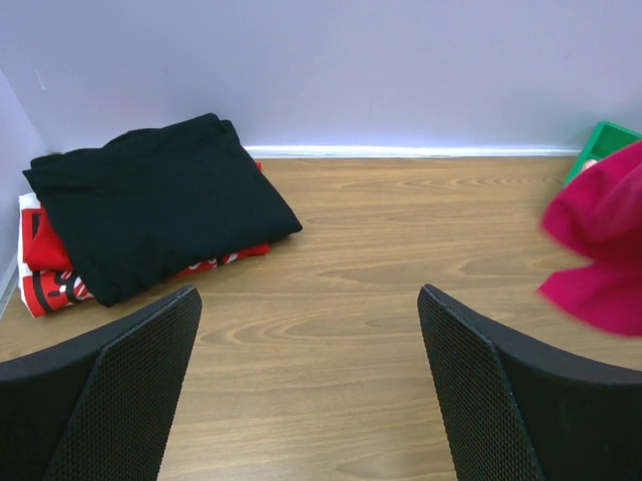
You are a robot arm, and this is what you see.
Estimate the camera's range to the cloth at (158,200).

I'd estimate 18.9 in.

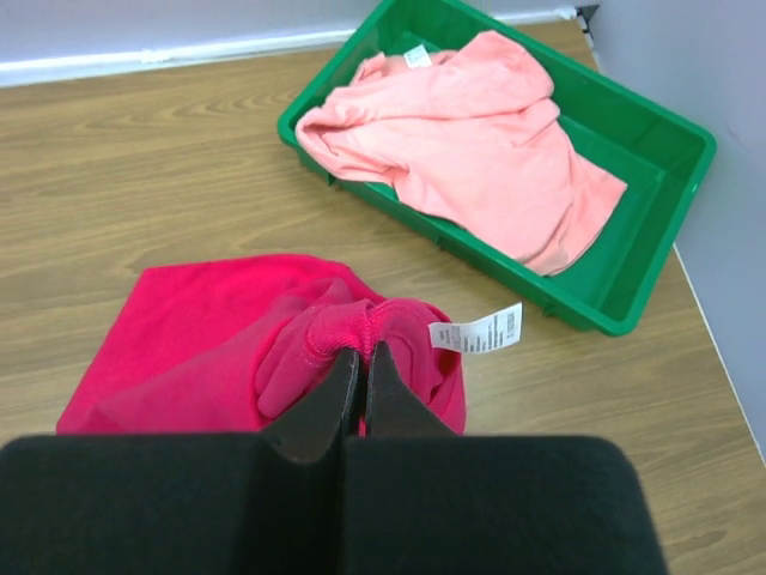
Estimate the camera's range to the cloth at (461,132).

I'd estimate 19.4 in.

